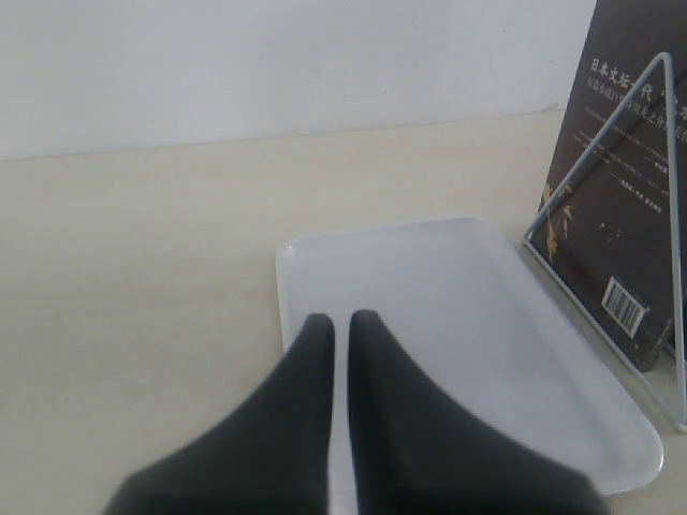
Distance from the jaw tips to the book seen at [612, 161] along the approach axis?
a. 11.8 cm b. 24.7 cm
b
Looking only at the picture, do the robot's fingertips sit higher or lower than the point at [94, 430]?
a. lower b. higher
b
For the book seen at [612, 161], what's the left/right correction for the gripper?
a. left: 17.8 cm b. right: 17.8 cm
b
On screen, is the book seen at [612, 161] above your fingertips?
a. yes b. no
a
